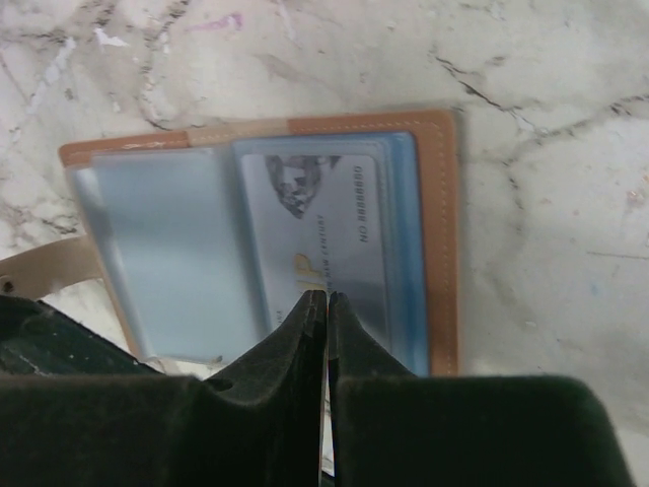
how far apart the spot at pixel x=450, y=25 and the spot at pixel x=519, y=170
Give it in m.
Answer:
0.045 meters
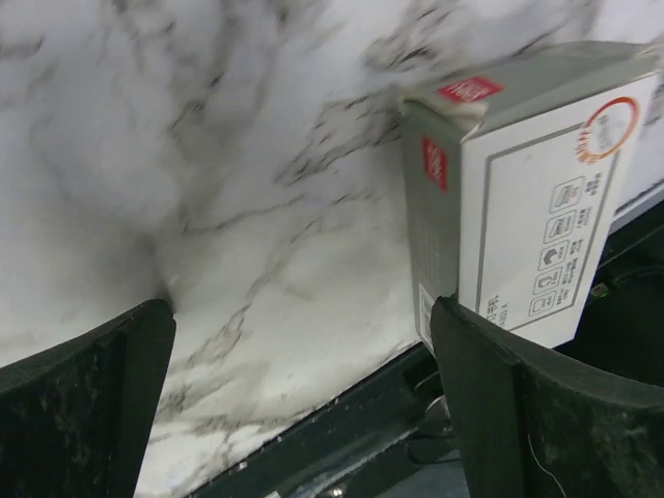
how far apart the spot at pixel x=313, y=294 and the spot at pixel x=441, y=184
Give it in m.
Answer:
0.068 meters
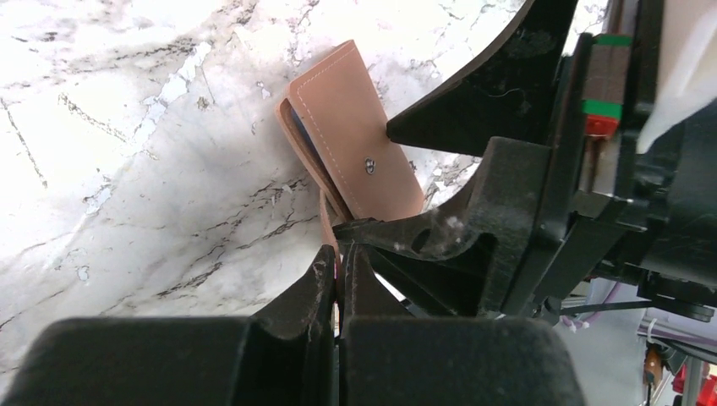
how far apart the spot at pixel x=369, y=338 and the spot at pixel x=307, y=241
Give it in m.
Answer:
0.178 meters
